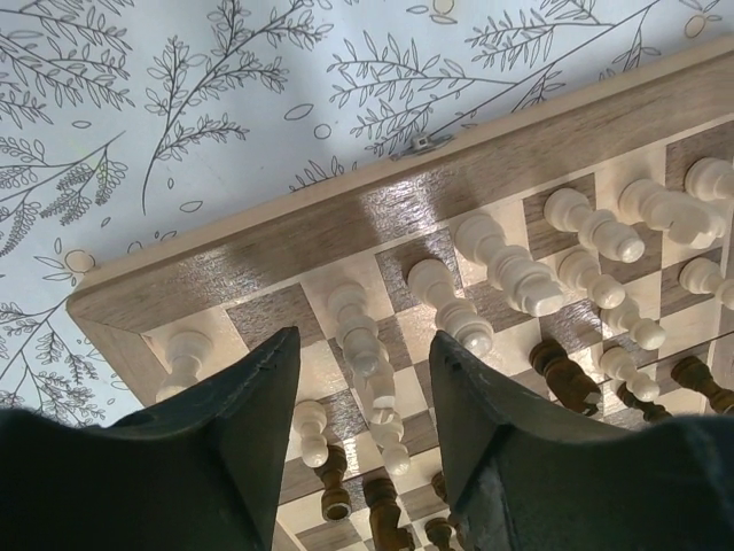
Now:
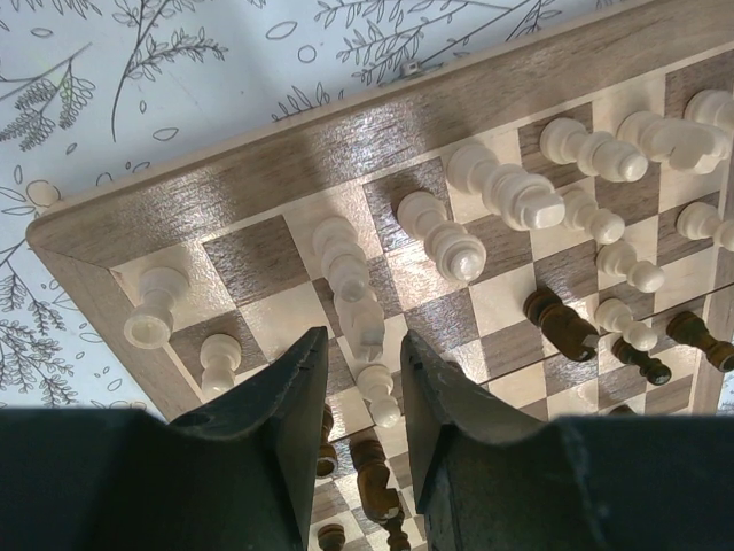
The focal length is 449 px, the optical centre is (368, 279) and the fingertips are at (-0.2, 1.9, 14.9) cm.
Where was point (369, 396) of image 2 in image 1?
[382, 443]
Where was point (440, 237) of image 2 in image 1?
[451, 314]
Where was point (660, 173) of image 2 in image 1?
[661, 235]
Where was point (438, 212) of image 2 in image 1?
[448, 284]
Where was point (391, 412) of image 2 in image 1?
[402, 461]
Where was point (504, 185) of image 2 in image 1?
[508, 267]
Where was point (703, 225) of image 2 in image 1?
[705, 281]
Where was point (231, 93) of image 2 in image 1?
[251, 168]
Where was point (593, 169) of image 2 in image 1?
[593, 245]
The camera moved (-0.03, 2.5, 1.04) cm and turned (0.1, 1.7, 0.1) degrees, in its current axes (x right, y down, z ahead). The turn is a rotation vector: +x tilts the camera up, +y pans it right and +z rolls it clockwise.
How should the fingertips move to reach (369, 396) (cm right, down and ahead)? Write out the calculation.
Same point in image 1: (382, 443)
Lens distortion: small
With the camera's turn undone = (382, 443) rotated by (-0.1, -1.7, -0.1) degrees = (369, 444)
Shift in y = 444 - 396 = 48 px
Pixels from centre = 444 - 279 = 165 px
Depth = (focal length * move down - pixels from centre * move ahead) / shift = (449 * 2.5 - 165 * 1.04) / 48 = (1122.5 - 171.6) / 48 = 950.9 / 48 = 19.8 cm
Right of the camera = (x - centre x) * depth / focal length = (369 - 368) * 19.8 / 449 = 0.0 cm
Down from the camera = (y - centre y) * depth / focal length = (396 - 279) * 19.8 / 449 = 5.2 cm
Offset = (right, down, depth) - fingertips = (0.0, 5.2, 19.8) - (-0.2, 1.9, 14.9) = (0.2, 3.3, 4.9) cm
Between the fingers? no
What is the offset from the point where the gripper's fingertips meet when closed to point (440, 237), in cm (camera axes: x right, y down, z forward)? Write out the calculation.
Same point in image 1: (451, 314)
Lens distortion: small
With the camera's turn undone = (451, 314) rotated by (-0.1, -1.7, -0.1) degrees = (437, 314)
Shift in y = 314 - 237 = 77 px
Pixels from centre = 314 - 279 = 35 px
Depth = (focal length * move down - pixels from centre * move ahead) / shift = (449 * 2.5 - 35 * 1.04) / 77 = (1122.5 - 36.4) / 77 = 1086.1 / 77 = 14.1 cm
Right of the camera = (x - centre x) * depth / focal length = (440 - 368) * 14.1 / 449 = 2.3 cm
Down from the camera = (y - centre y) * depth / focal length = (237 - 279) * 14.1 / 449 = -1.3 cm
Offset = (right, down, depth) - fingertips = (2.3, -1.3, 14.1) - (-0.2, 1.9, 14.9) = (2.5, -3.2, -0.8) cm
Between the fingers? no
